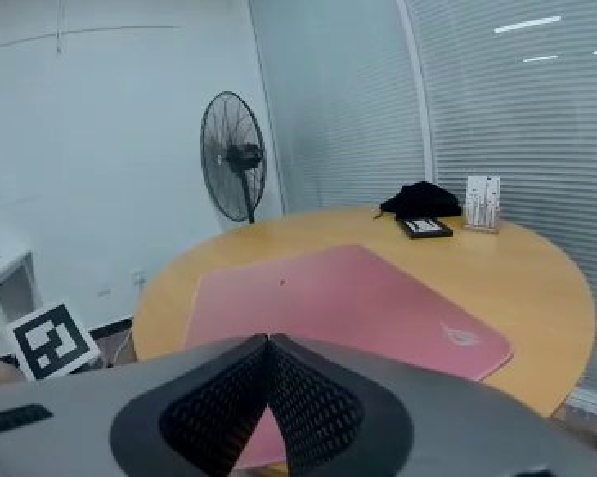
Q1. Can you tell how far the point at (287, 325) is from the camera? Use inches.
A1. 14 in

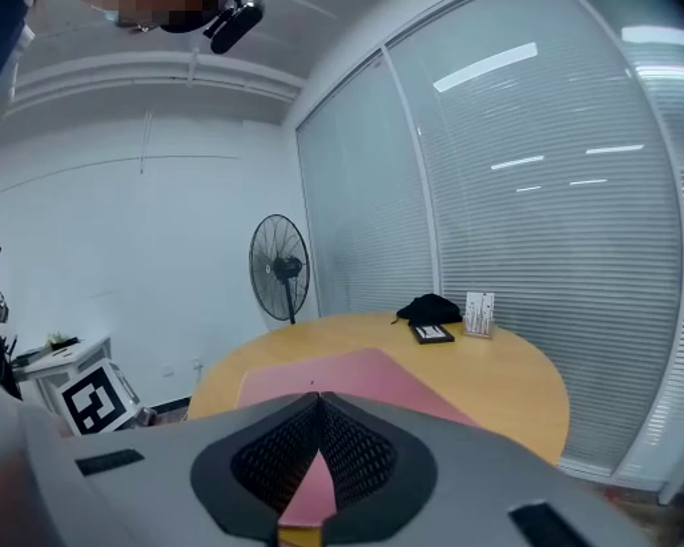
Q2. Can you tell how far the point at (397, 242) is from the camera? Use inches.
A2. 43 in

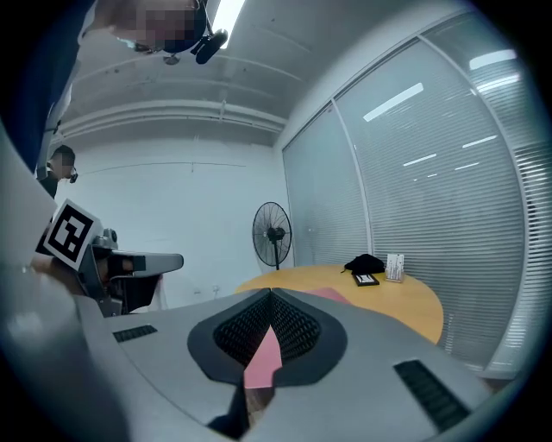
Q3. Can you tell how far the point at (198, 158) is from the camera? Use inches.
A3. 60 in

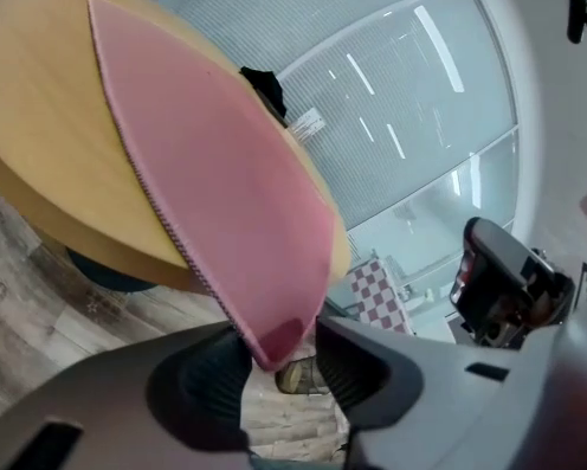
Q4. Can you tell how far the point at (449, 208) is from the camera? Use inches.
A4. 47 in

